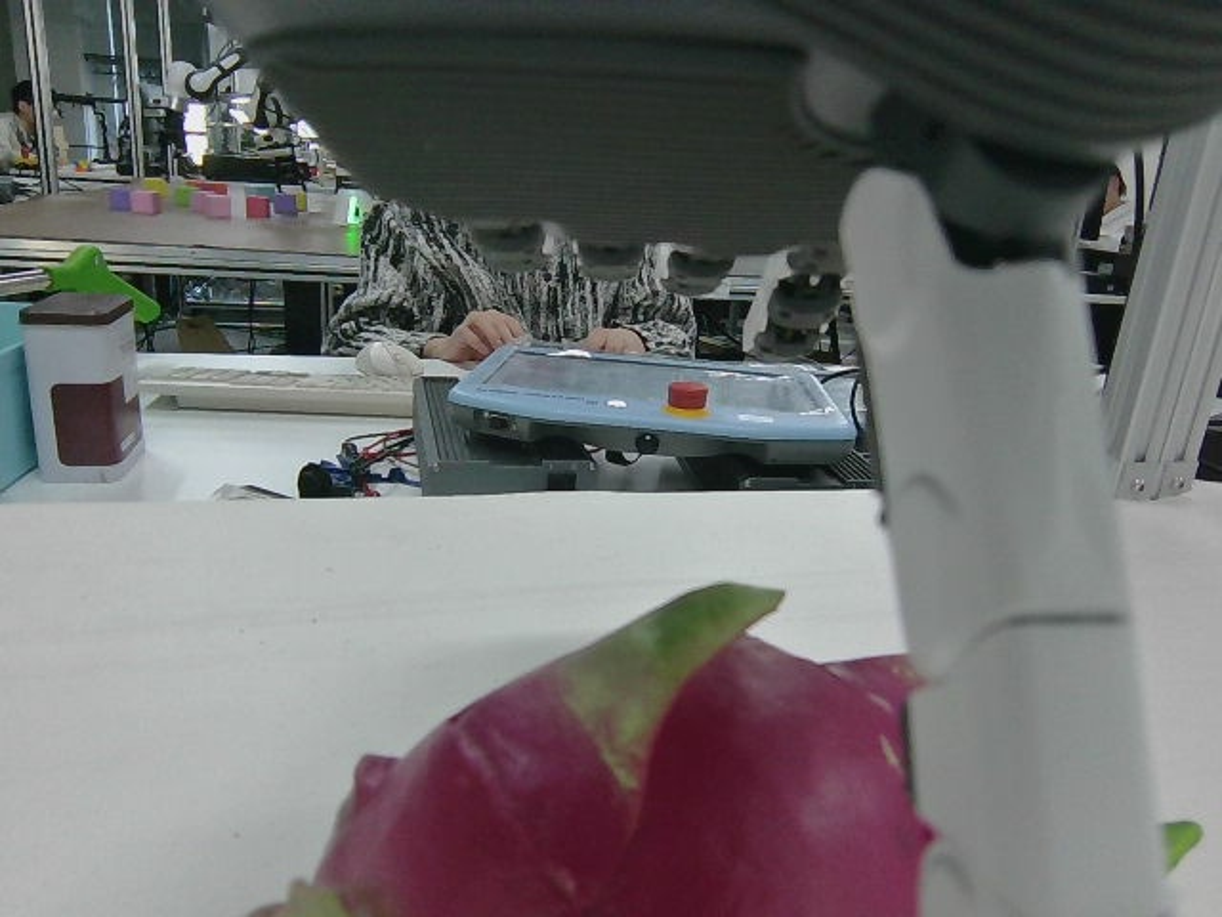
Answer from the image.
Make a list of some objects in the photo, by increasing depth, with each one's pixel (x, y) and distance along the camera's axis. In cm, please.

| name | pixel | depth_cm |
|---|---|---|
| pink dragon fruit | [674, 763] | 14.8 |
| teal box | [18, 449] | 65.4 |
| white keyboard | [191, 386] | 91.4 |
| white computer mouse | [384, 358] | 106.7 |

